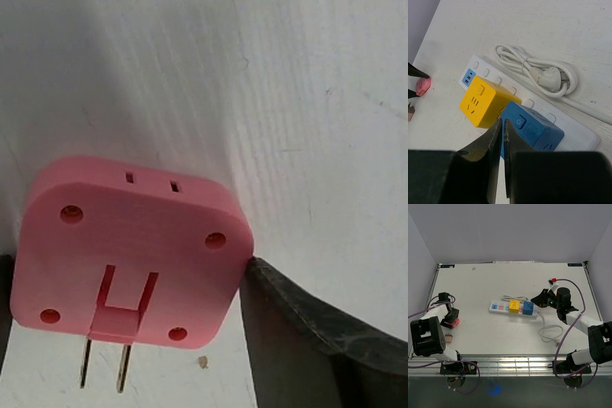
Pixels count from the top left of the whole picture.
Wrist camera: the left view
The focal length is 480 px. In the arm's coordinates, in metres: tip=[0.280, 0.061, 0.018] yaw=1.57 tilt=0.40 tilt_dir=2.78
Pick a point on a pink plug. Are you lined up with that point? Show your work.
Pink plug: at (130, 240)
Where the gripper would land: (127, 267)
Offset right in the picture: about -0.001 m
Offset up in the picture: about 0.018 m
Picture right, in the arm's axes = (cos(yaw), sin(yaw)) = (cos(1.57), sin(1.57)) = (0.001, 1.000)
Picture up, in the arm's axes = (-sin(yaw), cos(yaw)) = (-1.000, 0.001)
Move = offset right * picture right + offset up * picture up = -0.001 * (0.001, 1.000) + 0.018 * (-1.000, 0.001) = (-0.018, -0.001) m
Goal = tip + move = (0.280, 0.061) + (-0.018, -0.001) = (0.262, 0.060) m
Length of the move = sqrt((-0.018)^2 + (-0.001)^2) = 0.018 m
Lined up (within 0.02 m)? 0.018 < 0.02, so yes
